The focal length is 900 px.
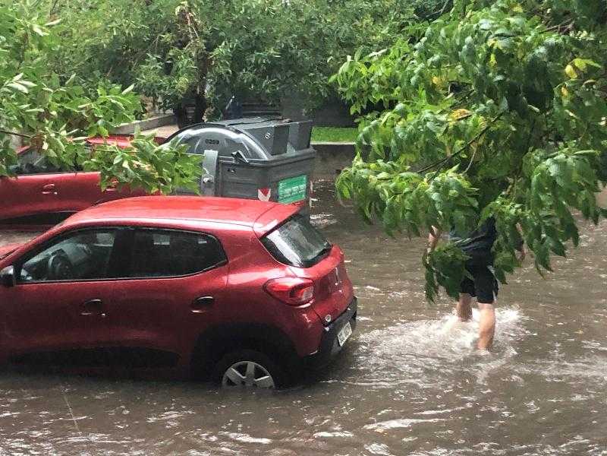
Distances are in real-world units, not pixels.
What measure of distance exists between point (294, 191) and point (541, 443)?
642 centimetres

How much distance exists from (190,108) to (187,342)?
1037 cm

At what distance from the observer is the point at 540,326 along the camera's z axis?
28.7 ft

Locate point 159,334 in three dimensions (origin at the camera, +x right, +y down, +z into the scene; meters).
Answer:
(-1.10, 0.81, 6.87)

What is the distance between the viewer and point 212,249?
6805 millimetres

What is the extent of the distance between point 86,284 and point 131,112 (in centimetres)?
138

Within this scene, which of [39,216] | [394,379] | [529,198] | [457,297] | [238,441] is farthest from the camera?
[39,216]

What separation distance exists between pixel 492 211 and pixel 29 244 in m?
4.52

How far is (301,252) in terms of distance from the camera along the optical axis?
696 cm

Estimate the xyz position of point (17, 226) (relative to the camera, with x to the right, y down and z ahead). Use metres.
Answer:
(-3.96, -0.02, 12.45)

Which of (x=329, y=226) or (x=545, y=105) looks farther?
(x=329, y=226)

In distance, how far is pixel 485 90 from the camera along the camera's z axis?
3.67 meters

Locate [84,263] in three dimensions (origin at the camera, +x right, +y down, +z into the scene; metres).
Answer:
(-1.72, 0.28, 7.06)

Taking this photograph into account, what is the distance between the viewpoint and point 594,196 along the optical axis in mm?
3504

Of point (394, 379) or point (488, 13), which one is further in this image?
point (394, 379)

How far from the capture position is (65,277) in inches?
279

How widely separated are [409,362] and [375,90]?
3184 mm

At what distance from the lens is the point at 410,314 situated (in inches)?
361

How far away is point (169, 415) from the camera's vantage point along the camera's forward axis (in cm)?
660

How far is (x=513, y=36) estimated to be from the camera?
353 centimetres

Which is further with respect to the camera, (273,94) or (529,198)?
(273,94)

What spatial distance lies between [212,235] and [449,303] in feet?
11.8

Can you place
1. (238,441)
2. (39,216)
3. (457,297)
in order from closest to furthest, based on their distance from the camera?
(457,297)
(238,441)
(39,216)
